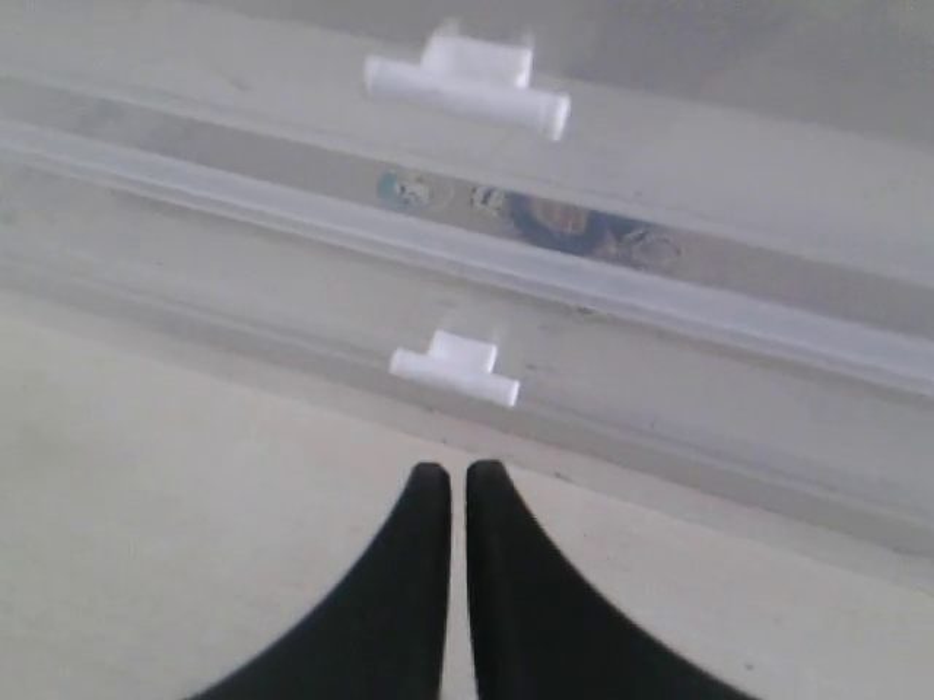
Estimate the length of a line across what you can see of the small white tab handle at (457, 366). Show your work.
Actual size ≈ 1.2 cm
Edge pixels: (452, 387), (465, 338)
Apparent size = sqrt((465 - 452)^2 + (387 - 338)^2) = 51 px
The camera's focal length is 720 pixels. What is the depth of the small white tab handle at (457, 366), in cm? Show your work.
Distance from the camera = focal length * actual size / apparent size = 720 * 1.2 / 51 = 16.9 cm
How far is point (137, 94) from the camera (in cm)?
14.3
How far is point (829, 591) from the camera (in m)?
0.170
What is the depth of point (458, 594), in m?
0.168
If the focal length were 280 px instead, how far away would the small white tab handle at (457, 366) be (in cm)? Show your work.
Distance from the camera = focal length * actual size / apparent size = 280 * 1.2 / 51 = 6.6 cm
